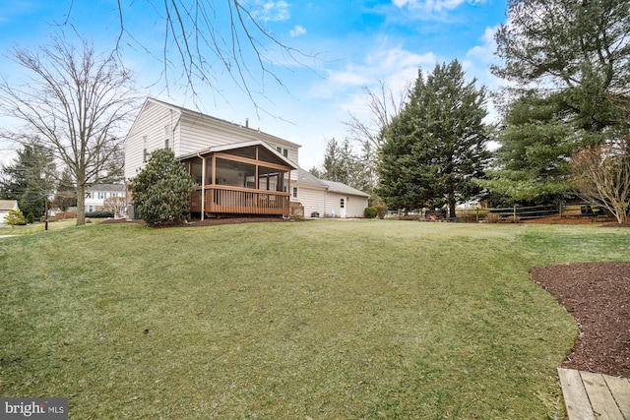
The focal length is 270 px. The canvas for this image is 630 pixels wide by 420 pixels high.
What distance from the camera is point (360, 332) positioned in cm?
315

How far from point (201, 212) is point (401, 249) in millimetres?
8781

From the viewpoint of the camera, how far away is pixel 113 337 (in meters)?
3.14

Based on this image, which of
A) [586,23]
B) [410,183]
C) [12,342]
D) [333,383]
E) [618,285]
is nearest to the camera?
[333,383]

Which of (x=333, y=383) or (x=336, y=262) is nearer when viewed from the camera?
(x=333, y=383)

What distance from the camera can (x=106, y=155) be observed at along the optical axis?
520 inches

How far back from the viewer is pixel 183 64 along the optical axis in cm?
220

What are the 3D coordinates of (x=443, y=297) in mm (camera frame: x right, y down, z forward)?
(1876, 1280, 3945)

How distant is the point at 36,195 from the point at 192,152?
31.7 meters

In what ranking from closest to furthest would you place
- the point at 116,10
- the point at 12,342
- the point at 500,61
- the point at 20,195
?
the point at 116,10, the point at 12,342, the point at 500,61, the point at 20,195

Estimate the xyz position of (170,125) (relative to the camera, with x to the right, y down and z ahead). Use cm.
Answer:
(-732, -430, 1371)

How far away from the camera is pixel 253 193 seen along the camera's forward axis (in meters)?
12.7

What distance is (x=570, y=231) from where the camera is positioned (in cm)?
823

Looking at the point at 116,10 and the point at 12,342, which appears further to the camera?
the point at 12,342

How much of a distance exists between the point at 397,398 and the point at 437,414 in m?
0.30

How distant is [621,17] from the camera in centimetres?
1074

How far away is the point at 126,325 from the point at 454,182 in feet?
59.9

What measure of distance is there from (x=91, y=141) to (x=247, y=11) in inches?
609

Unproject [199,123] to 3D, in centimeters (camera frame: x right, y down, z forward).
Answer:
(-581, -435, 1356)

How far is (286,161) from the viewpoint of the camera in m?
14.0

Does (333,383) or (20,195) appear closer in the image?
(333,383)

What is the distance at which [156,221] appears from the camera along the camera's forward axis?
32.2 feet

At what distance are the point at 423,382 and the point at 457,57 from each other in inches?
849
